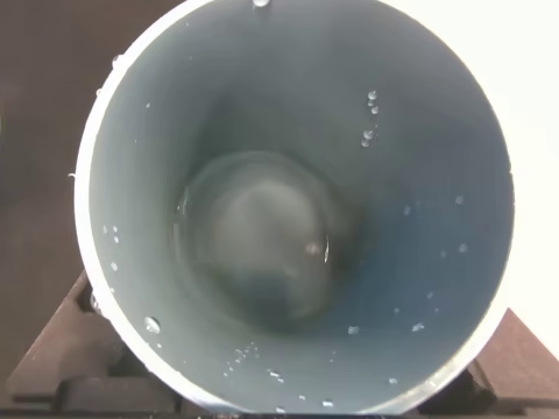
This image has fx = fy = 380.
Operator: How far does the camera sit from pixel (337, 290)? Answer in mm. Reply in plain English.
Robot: The distance between the lens and pixel (337, 290) is 152 millimeters.
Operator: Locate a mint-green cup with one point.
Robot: (295, 210)
